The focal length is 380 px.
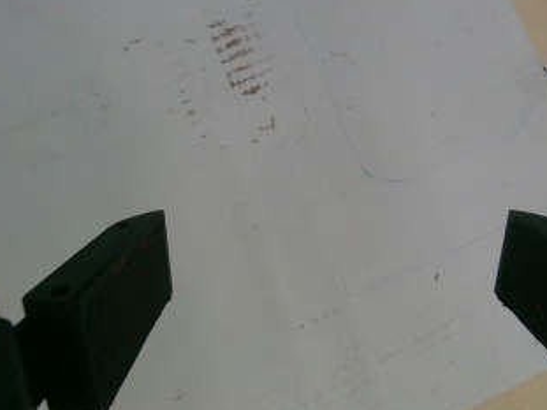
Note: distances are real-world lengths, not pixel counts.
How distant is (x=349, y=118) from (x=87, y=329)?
0.30 meters

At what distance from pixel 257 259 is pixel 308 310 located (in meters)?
0.06

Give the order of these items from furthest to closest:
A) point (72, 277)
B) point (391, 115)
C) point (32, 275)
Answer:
point (391, 115)
point (32, 275)
point (72, 277)

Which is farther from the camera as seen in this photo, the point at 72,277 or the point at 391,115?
the point at 391,115

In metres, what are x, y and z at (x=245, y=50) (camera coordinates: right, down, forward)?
(-0.024, -0.133, 0.330)

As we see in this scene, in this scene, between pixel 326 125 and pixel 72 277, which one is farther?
pixel 326 125

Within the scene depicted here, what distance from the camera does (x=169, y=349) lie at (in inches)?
11.85

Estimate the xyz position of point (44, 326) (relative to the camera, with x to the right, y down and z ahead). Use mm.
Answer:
(-36, 19, 63)

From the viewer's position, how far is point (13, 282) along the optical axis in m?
0.30

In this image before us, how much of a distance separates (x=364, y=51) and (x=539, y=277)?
0.30 meters

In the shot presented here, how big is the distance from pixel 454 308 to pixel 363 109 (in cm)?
18.9

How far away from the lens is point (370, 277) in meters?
0.32

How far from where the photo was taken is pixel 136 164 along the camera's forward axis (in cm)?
31.5

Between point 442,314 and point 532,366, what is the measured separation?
95 mm

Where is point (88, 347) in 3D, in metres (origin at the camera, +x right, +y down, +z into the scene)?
(-0.030, 0.024, 0.065)

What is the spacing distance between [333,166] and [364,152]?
3.1cm

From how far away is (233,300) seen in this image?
1.009ft

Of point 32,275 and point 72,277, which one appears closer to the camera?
point 72,277

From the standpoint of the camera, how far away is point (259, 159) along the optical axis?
1.053ft

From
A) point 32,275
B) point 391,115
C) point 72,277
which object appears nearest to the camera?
point 72,277

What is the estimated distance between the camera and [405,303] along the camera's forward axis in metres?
0.32

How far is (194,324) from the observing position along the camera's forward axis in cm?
30.4

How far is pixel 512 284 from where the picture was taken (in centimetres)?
9.1
